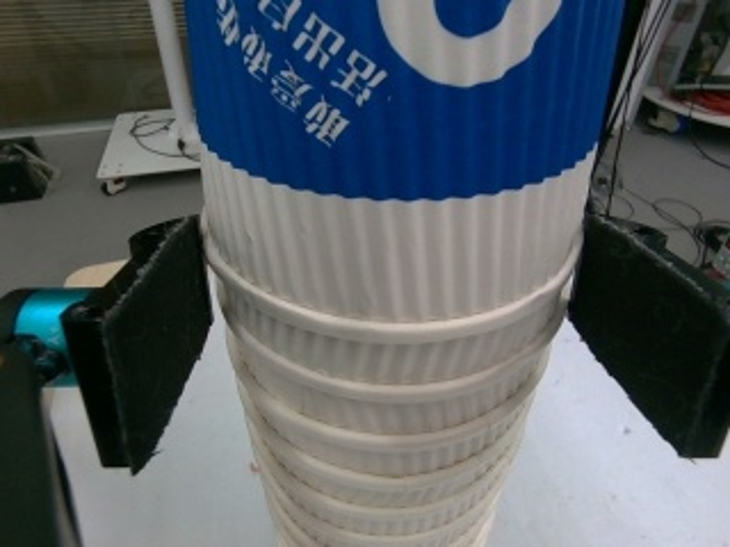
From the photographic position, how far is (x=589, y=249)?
0.329 ft

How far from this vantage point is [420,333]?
7.8 centimetres

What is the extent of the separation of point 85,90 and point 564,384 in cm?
259.9

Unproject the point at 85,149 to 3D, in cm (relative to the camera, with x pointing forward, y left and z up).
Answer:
(217.9, 125.4, 55.8)

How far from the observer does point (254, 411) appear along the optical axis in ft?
0.375

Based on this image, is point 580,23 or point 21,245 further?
point 21,245

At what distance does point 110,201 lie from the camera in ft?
5.999

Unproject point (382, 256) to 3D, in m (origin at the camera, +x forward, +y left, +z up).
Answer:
(0.072, -0.002, 0.002)

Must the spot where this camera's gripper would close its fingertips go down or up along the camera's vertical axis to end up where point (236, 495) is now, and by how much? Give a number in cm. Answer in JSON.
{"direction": "down", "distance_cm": 14.1}

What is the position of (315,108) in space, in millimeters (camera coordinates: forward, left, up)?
(63, 6, 21)

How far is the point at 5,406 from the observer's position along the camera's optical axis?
0.058 meters

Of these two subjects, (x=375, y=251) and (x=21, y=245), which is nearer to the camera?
(x=375, y=251)

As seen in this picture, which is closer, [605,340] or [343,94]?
[343,94]

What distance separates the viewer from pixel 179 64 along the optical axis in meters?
2.114

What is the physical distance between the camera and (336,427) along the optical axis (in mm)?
95

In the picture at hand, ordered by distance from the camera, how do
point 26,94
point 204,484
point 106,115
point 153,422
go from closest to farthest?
1. point 153,422
2. point 204,484
3. point 26,94
4. point 106,115

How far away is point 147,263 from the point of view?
0.272 feet

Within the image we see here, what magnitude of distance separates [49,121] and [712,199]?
294.4cm

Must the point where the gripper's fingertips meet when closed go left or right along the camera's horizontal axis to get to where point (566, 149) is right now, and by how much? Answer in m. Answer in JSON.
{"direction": "right", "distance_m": 0.024}

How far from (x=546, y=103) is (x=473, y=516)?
0.108 metres

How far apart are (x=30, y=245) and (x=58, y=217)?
17.3 centimetres

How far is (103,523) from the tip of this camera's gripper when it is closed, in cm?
30.2

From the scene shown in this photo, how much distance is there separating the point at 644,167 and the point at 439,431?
102.18 inches

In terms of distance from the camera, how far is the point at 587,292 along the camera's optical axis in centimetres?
10.2

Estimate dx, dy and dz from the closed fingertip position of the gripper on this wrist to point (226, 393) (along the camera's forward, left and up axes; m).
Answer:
(0.278, 0.115, -0.089)

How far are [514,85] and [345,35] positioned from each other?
0.022 meters

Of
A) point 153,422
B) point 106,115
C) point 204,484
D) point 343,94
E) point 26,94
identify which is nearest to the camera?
point 343,94
